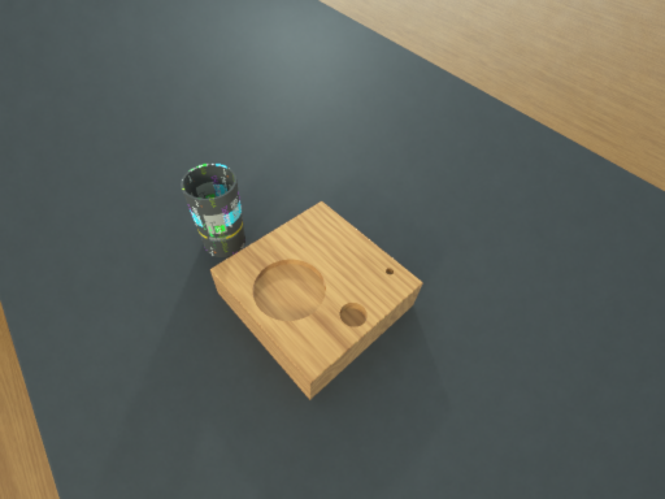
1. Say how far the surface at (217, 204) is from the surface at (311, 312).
3.9 inches
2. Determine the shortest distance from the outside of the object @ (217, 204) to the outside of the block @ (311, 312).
0.9 inches
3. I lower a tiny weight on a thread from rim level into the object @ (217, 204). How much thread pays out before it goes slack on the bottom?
2.4 inches
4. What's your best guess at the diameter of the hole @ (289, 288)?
2.0 inches
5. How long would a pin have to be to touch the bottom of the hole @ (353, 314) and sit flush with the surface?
0.3 inches
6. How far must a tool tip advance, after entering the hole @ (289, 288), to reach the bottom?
0.2 inches
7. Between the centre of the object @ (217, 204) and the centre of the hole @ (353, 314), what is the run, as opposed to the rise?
5.2 inches
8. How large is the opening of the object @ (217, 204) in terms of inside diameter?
1.4 inches
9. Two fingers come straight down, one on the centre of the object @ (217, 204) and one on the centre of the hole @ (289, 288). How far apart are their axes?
3.5 inches
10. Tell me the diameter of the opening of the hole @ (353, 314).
0.7 inches
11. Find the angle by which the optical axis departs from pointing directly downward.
38 deg
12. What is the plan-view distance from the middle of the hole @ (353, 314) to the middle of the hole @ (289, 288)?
1.9 inches
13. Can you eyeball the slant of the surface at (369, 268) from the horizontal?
0 deg
